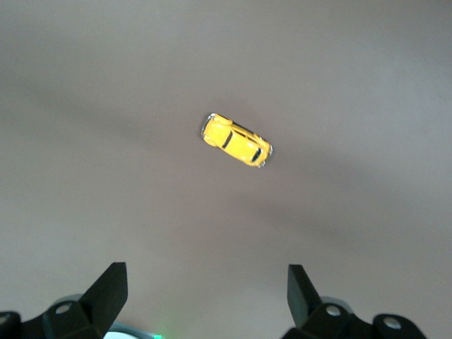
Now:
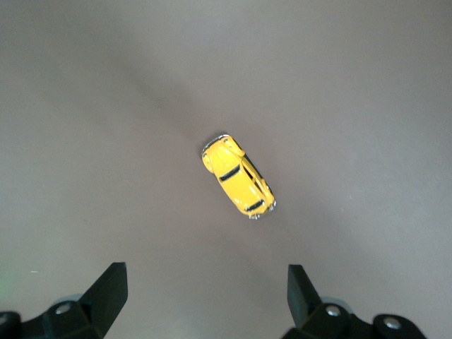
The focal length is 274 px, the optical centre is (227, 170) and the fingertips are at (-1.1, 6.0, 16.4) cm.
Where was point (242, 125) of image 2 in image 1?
[221, 102]
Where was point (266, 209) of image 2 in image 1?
[267, 154]
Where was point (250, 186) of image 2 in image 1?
[247, 142]
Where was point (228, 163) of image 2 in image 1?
[223, 133]
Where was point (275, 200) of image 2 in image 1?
[270, 144]
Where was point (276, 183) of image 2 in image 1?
[266, 133]
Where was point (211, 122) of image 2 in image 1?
[197, 110]
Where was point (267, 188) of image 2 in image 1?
[260, 138]
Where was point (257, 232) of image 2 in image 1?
[269, 175]
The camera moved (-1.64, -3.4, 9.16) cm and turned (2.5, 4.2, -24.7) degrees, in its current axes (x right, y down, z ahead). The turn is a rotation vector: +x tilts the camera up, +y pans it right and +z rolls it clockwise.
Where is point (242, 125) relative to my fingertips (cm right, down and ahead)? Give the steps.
Same point in image 1: (221, 102)
Lens distortion: small
Corrected for the turn = (221, 102) rotated by (-2.5, -4.2, 24.7) degrees = (228, 114)
Shift in x = 228 - 242 = -14 px
Pixels from centre = 228 - 227 = 1 px
Depth = (focal length * move right - pixels from centre * move ahead) / shift = (274 * (-1.64) - 1 * 9.16) / (-14) = (-449.36 - 9.16) / (-14) = -458.52 / (-14) = 32.8 cm
Right of the camera = (x - centre x) * depth / focal length = (242 - 227) * 32.8 / 274 = 1.8 cm
Down from the camera = (y - centre y) * depth / focal length = (125 - 170) * 32.8 / 274 = -5.4 cm
From the fingertips = (right, down, depth) - fingertips = (1.8, -5.4, 32.8) - (-1.1, 6.0, 16.4) = (2.9, -11.4, 16.4) cm
Would closing now pinch that exact spot? no
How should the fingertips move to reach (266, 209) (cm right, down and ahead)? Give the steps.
Same point in image 1: (267, 154)
Lens distortion: small
Corrected for the turn = (267, 154) rotated by (-2.5, -4.2, 24.7) degrees = (248, 179)
Shift in y = 179 - 209 = -30 px
Pixels from centre = 179 - 170 = 9 px
Depth = (focal length * move down - pixels from centre * move ahead) / shift = (274 * (-3.4) - 9 * 9.16) / (-30) = (-931.6 - 82.44) / (-30) = -1014.04 / (-30) = 33.8 cm
Right of the camera = (x - centre x) * depth / focal length = (266 - 227) * 33.8 / 274 = 4.8 cm
Down from the camera = (y - centre y) * depth / focal length = (209 - 170) * 33.8 / 274 = 4.8 cm
From the fingertips = (right, down, depth) - fingertips = (4.8, 4.8, 33.8) - (-1.1, 6.0, 16.4) = (5.9, -1.2, 17.4) cm
Would closing now pinch that exact spot? no
